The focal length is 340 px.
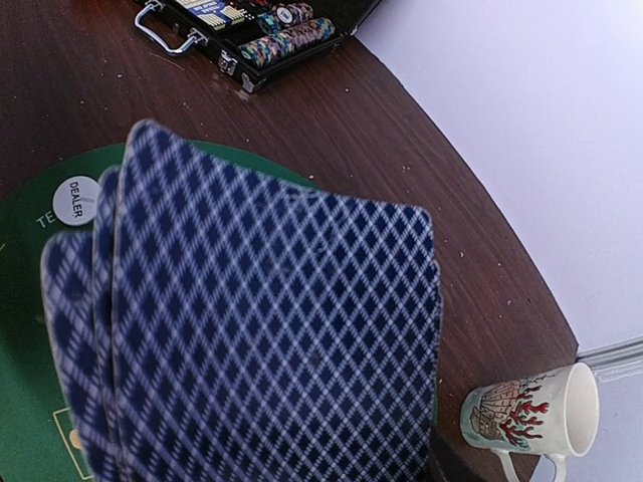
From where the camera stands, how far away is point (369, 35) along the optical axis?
532 millimetres

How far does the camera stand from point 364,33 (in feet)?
1.757

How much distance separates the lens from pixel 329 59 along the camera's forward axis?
0.474 metres

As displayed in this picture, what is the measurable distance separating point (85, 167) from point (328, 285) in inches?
11.72

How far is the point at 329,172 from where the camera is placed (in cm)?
38.1

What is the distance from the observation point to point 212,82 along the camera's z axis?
1.172ft

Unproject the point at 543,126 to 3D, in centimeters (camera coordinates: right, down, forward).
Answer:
(32.4, -16.8, 41.9)

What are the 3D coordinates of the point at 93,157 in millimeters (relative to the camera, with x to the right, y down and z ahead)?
(-215, -75, 259)

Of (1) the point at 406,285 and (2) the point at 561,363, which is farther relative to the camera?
(2) the point at 561,363

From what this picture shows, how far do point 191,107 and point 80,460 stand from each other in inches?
13.65

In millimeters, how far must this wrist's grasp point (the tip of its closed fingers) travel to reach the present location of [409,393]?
38

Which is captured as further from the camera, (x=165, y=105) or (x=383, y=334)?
(x=165, y=105)

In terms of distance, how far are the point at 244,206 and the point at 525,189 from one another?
21.54 inches

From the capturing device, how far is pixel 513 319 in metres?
0.435

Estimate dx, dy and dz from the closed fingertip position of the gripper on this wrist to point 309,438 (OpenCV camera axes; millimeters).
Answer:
(-5, -16, -33)

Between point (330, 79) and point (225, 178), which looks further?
point (330, 79)

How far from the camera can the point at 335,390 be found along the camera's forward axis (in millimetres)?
61

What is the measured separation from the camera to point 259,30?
1.351 ft

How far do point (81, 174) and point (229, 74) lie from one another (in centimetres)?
21.3

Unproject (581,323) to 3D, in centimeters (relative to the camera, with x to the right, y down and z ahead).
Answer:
(47.4, 15.9, 49.7)

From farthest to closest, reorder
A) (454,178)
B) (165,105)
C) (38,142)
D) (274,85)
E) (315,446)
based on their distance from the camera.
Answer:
(454,178)
(274,85)
(165,105)
(38,142)
(315,446)

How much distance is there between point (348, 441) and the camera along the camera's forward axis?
6.1 cm

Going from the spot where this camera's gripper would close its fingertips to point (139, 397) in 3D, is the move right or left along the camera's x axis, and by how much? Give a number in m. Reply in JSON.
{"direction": "left", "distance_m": 0.035}

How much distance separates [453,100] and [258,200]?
53.7cm

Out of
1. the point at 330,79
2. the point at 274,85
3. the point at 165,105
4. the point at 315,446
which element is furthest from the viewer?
the point at 330,79

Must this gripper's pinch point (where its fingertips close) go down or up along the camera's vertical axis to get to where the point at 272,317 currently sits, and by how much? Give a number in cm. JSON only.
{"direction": "up", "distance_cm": 4.0}

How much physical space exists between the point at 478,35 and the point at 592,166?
259mm
